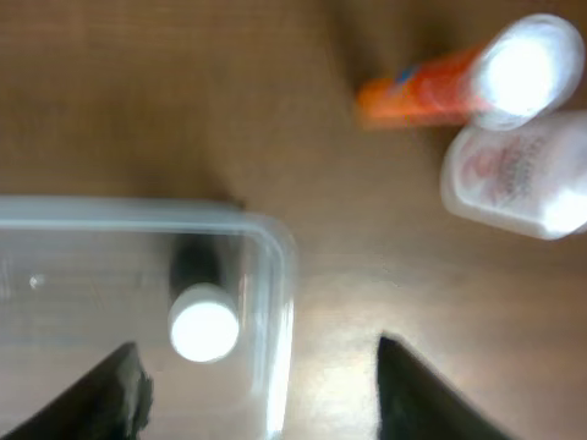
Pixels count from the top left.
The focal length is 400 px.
**Question:** How much do the fingers need to go left or right to get in line with the white bottle?
**Answer:** right 15.9 centimeters

**Question:** How far should the end effector advance along its axis to be level with the white bottle?
**Answer:** 13.2 centimeters

